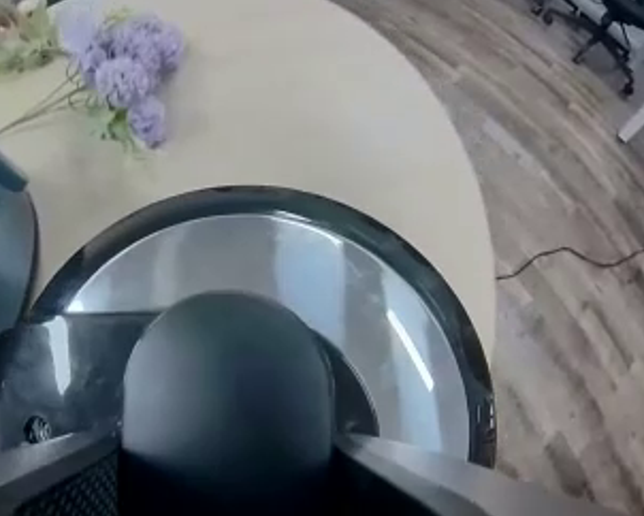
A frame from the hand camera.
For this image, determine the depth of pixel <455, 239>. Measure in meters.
0.266 m
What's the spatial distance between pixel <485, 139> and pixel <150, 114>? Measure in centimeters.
140.2 cm
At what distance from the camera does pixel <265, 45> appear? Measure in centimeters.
33.2 cm
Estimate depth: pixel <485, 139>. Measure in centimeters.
131.4 cm
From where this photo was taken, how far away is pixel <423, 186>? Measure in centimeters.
28.0 cm
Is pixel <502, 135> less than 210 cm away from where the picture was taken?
yes
